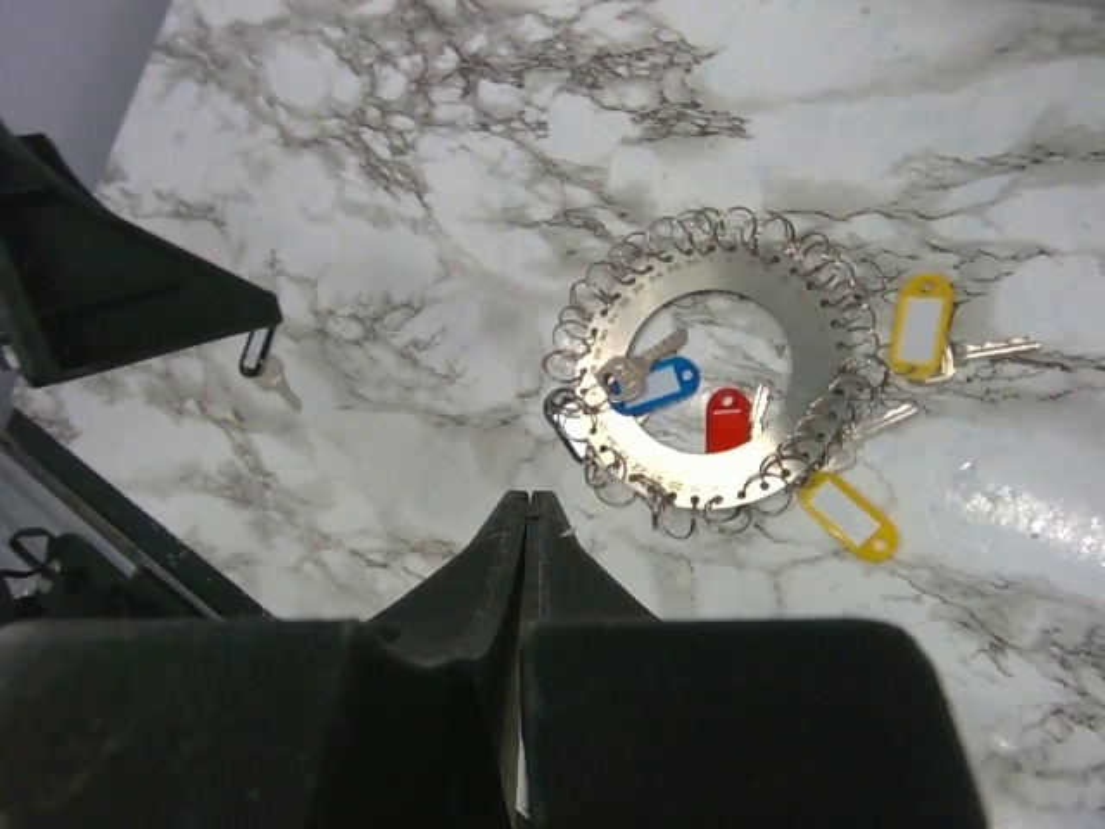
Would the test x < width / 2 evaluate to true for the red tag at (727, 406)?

no

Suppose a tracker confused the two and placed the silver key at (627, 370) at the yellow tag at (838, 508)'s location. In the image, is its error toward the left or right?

right

